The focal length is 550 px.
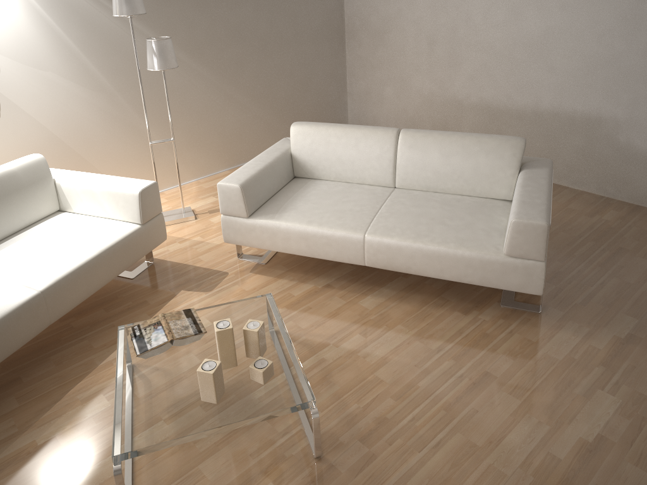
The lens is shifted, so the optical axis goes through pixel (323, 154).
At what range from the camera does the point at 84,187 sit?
3227mm

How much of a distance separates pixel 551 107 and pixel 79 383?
358 cm

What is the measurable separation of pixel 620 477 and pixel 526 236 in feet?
3.21

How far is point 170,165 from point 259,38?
1.36 metres

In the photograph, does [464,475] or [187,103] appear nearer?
[464,475]

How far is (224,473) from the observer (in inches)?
79.3

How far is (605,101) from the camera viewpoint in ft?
12.8

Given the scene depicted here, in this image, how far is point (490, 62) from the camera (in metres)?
4.47

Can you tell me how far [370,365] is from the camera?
98.8 inches

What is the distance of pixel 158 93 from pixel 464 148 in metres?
2.44

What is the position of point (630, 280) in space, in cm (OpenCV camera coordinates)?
(169, 69, 305)

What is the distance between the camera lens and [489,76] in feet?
14.8

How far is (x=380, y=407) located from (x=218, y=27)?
3.31m

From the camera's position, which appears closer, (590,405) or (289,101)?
(590,405)

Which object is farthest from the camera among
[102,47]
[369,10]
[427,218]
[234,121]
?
[369,10]

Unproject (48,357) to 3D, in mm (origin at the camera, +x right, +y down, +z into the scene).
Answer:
(-1324, 980, 2668)

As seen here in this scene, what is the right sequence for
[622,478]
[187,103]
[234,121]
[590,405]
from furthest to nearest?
[234,121]
[187,103]
[590,405]
[622,478]

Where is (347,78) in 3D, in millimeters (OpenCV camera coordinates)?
(252, -782, 5734)

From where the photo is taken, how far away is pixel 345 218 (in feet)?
9.98

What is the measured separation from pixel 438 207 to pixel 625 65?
1.77 meters

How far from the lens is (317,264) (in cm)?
335

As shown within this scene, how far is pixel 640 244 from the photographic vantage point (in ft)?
11.2

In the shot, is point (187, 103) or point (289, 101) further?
point (289, 101)
